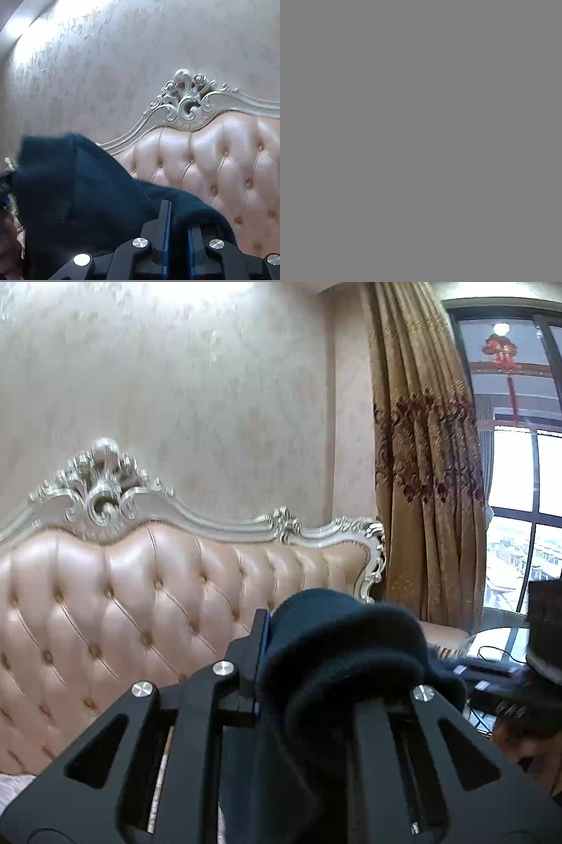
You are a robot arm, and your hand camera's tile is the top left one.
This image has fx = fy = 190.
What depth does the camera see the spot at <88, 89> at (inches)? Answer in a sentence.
The depth at the spot at <88, 89> is 44.5 inches.
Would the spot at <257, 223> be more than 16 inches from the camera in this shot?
Yes.
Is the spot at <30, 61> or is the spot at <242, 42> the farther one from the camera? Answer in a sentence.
As for the spot at <30, 61> and the spot at <242, 42>, the farther away is the spot at <30, 61>.
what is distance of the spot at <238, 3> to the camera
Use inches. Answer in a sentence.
By my estimate, the spot at <238, 3> is 27.1 inches from the camera.
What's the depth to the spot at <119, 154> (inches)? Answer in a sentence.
The distance between the lens and the spot at <119, 154> is 38.5 inches.
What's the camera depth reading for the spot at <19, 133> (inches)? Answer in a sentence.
The spot at <19, 133> appears at a camera distance of 59.8 inches.
